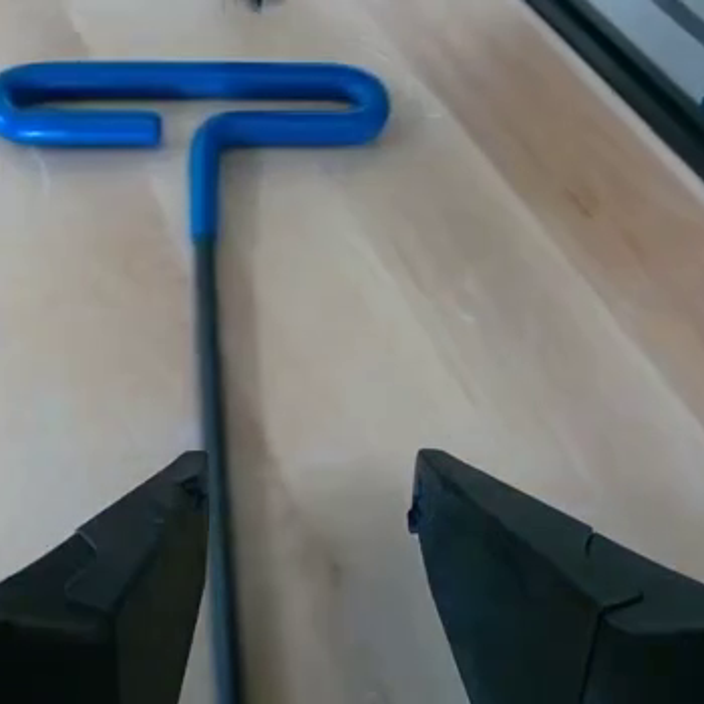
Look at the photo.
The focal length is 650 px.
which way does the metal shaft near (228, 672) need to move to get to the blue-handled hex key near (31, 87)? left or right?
left

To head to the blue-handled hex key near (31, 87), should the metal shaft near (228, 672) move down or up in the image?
up

